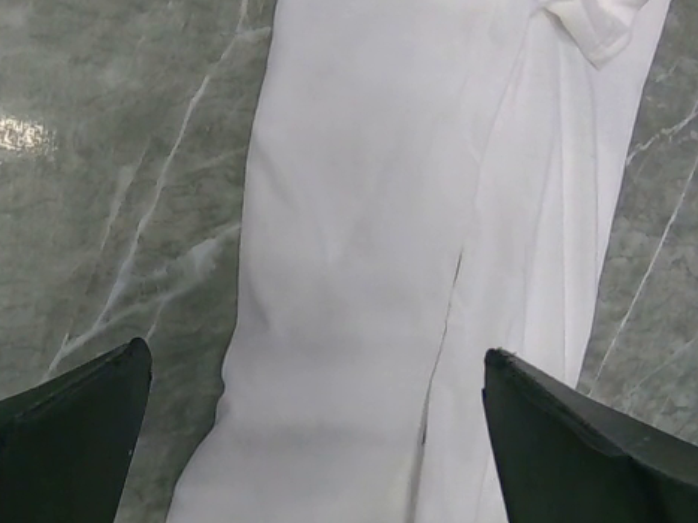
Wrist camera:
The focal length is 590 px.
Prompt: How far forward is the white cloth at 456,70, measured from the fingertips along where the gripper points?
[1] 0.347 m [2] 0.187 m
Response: [2]

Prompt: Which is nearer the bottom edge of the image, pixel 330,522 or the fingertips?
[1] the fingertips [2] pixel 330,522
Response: [2]

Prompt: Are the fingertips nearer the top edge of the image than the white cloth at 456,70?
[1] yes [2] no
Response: [2]

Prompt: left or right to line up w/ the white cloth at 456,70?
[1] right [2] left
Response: [1]

